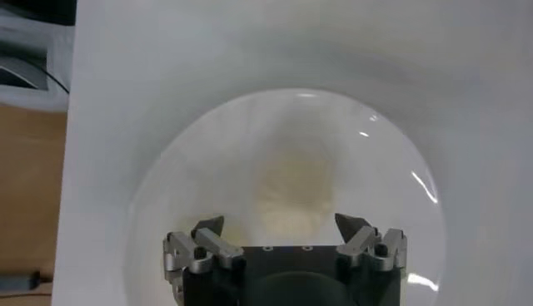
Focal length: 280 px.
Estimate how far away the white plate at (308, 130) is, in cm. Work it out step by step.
True size ≈ 29.4 cm
Edges: (135, 197), (437, 197)
Size in the image = 437 − 135 = 302 px
Depth = focal length × true size / size in the image = 280 × 29.4 / 302 = 27.3 cm
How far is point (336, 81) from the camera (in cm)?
27.4
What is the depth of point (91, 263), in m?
0.255
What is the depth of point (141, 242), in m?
0.246
